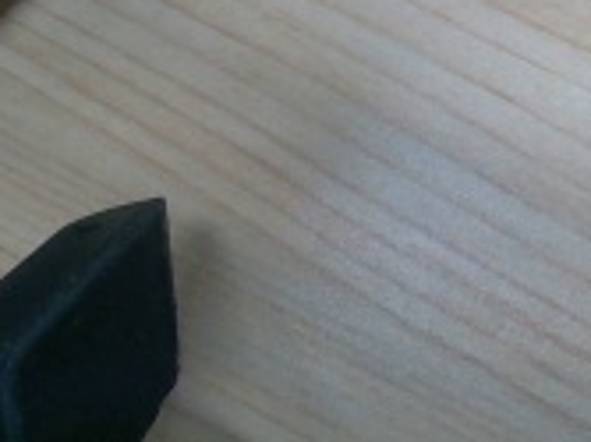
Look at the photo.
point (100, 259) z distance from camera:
3.0 in
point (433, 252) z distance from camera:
4.2 in
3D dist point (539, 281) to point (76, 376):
2.4 in
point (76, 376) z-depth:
2.8 in
